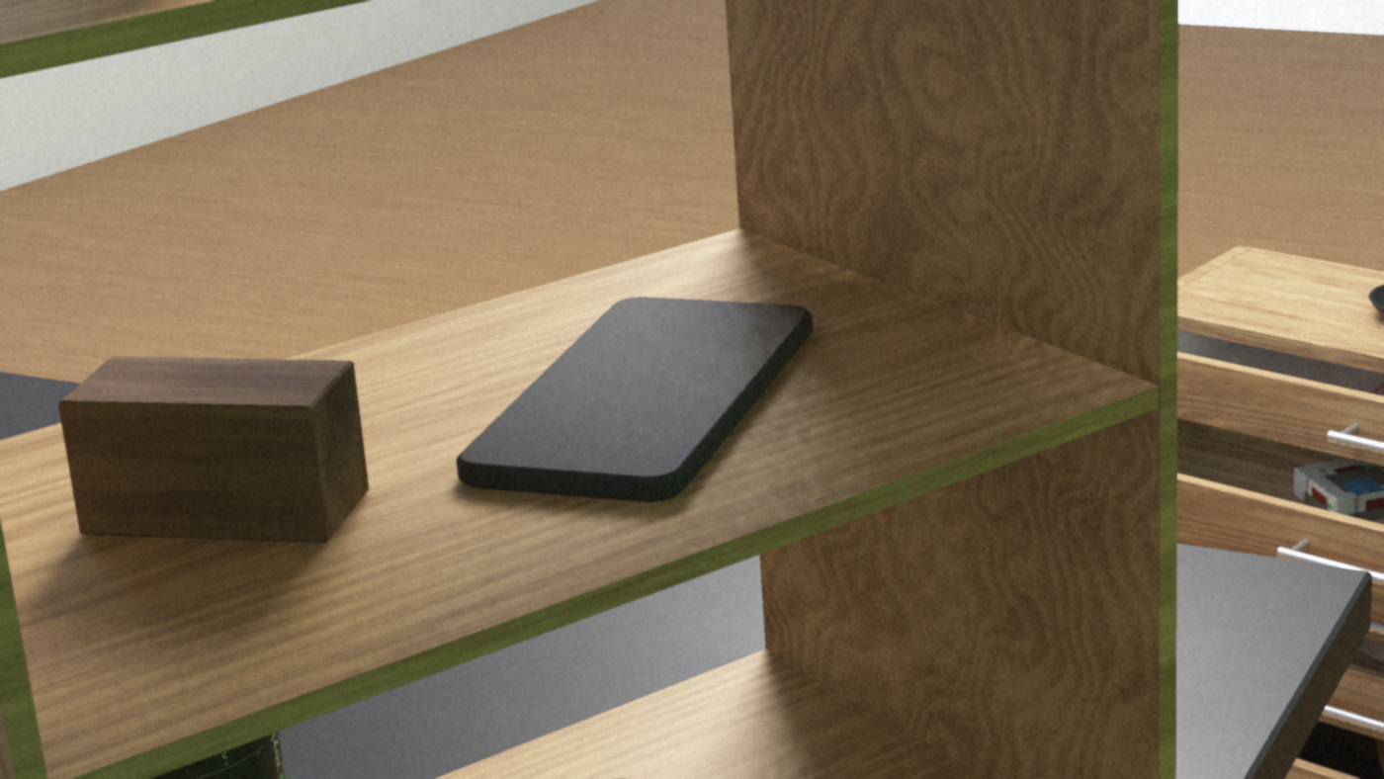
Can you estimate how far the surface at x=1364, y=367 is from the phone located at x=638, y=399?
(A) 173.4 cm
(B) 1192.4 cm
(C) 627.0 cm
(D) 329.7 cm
A
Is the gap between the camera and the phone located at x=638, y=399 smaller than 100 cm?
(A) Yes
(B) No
A
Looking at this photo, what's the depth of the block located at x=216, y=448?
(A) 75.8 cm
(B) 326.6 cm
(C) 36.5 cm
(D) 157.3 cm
A
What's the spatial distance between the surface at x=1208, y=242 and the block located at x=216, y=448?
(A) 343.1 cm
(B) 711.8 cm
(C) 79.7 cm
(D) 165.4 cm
A
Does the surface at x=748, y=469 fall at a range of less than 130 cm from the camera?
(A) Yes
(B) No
A
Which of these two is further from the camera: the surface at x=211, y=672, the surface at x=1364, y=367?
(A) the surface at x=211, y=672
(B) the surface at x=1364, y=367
B
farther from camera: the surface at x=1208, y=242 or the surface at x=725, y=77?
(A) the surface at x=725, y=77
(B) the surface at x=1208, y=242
A
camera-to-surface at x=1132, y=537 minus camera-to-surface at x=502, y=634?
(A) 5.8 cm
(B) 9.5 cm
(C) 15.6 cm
C
